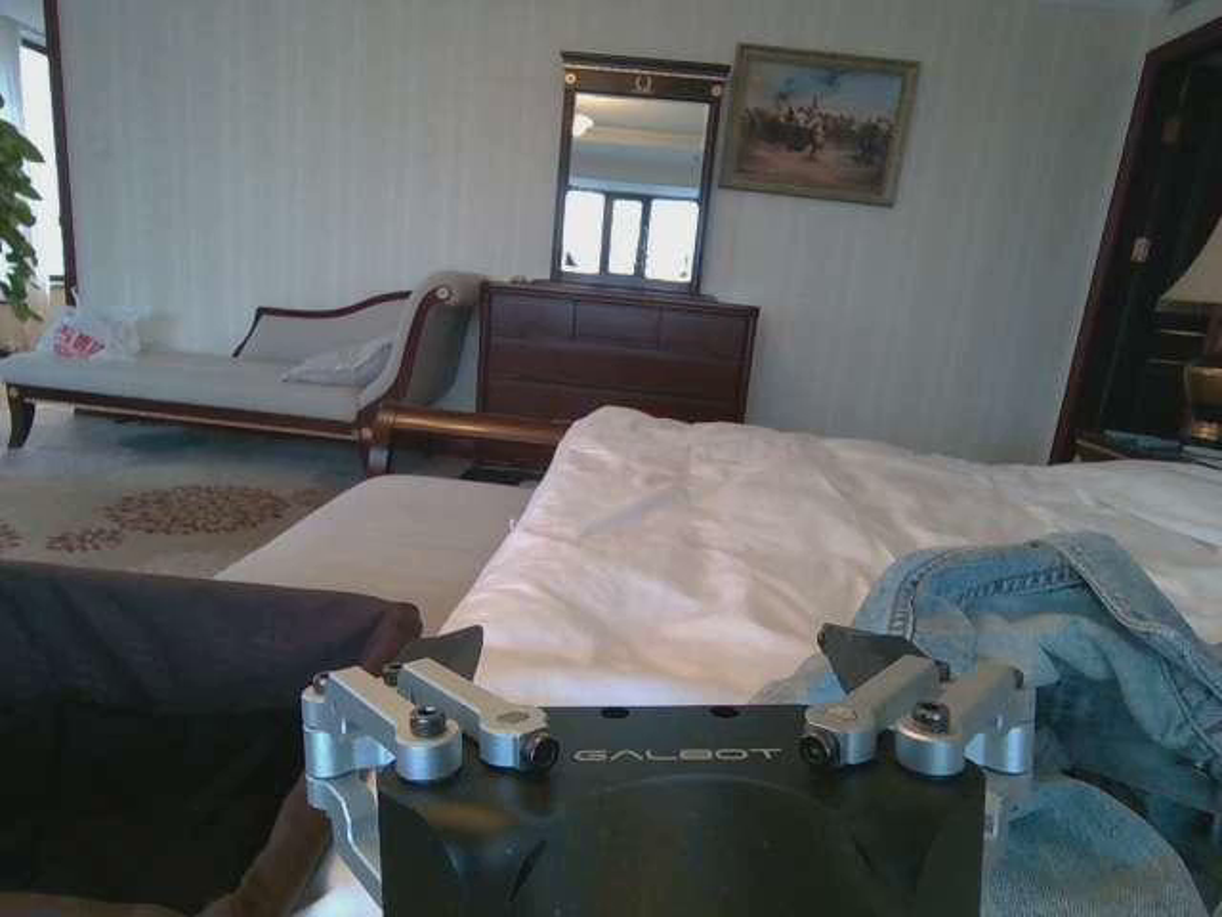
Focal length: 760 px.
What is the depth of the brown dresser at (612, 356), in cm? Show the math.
True span ~ 114.5 cm
Endpoints: (481, 346), (750, 368)
Apparent span = sqrt((750 - 481)**2 + (368 - 346)**2) = 270 px
Distance = focal length * true span / apparent span = 760 * 114.5 / 270 = 322.3 cm
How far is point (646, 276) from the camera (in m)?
3.59
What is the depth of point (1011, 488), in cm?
147.9
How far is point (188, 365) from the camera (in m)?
3.27
